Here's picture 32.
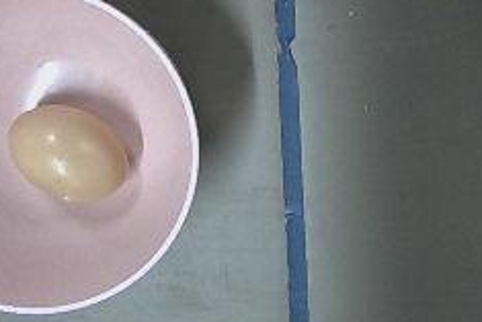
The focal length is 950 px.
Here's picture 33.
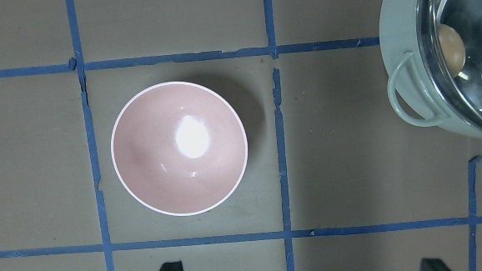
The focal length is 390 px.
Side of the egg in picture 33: right.
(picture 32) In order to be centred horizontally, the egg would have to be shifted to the right.
